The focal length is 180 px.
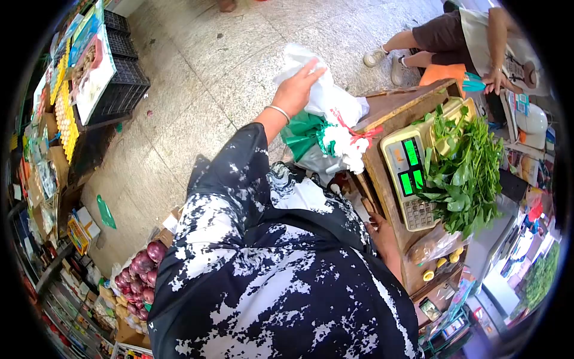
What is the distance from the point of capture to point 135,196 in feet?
4.05

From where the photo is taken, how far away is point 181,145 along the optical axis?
1103 millimetres

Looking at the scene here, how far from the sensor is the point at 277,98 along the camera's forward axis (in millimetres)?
351

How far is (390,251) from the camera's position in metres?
0.38

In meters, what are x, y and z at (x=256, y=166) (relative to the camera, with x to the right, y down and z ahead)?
(-0.052, -0.036, 0.302)

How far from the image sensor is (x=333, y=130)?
1.346 ft

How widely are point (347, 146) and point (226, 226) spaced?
1.062 feet

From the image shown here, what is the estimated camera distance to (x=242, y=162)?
0.27 meters

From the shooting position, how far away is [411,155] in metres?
0.36

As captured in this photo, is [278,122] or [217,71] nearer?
[278,122]

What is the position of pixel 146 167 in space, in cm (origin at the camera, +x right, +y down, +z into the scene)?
(-113.6, -16.2, 114.3)

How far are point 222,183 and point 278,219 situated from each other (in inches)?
5.20

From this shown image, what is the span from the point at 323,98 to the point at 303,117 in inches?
5.69

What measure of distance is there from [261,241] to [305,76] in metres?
0.33

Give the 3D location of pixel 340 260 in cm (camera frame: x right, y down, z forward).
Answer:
(6.4, 8.9, 20.7)

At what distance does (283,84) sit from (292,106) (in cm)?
5.8

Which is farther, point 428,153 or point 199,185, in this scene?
point 428,153

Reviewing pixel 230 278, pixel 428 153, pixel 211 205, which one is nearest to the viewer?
pixel 230 278

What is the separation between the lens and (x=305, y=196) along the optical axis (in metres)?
0.40

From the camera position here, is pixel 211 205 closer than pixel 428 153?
Yes

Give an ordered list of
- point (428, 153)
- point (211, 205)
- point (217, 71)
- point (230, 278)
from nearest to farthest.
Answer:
1. point (230, 278)
2. point (211, 205)
3. point (428, 153)
4. point (217, 71)

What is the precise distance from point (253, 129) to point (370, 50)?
1.22m

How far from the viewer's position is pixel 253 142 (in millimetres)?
291
